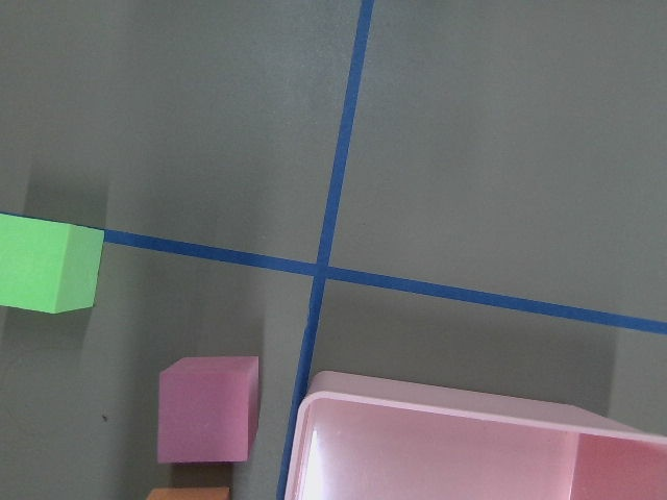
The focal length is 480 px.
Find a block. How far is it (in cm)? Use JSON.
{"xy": [49, 259], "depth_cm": 32.0}
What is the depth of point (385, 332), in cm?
39.3
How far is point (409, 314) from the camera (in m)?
0.394
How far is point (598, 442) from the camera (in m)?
0.380
